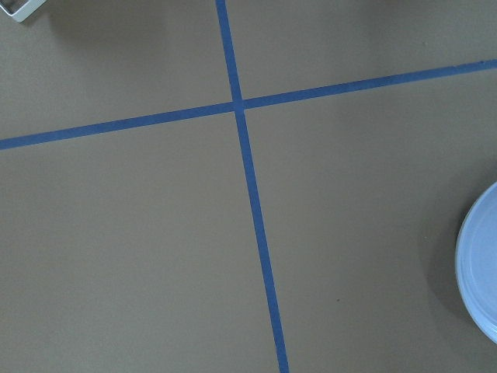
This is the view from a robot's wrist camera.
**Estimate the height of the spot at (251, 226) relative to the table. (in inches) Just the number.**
0.0

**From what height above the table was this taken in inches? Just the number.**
14.6

